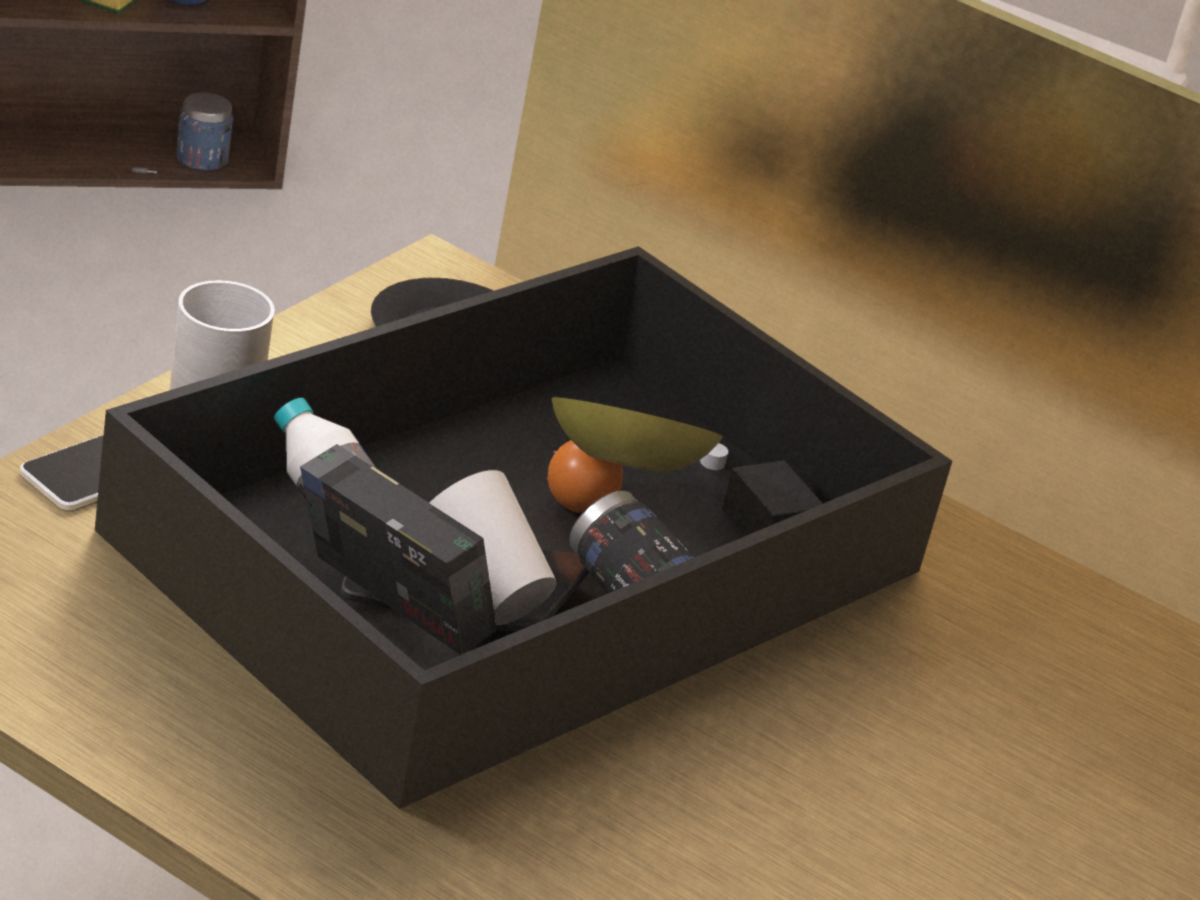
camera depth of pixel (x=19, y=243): 12.7 feet
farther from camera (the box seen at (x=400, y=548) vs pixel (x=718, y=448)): pixel (x=718, y=448)
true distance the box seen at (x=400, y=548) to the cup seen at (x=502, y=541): 0.3 feet
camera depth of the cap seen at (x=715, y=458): 8.1 feet
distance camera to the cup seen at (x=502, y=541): 7.0 feet
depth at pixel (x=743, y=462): 8.2 feet
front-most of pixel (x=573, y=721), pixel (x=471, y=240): pixel (x=573, y=721)
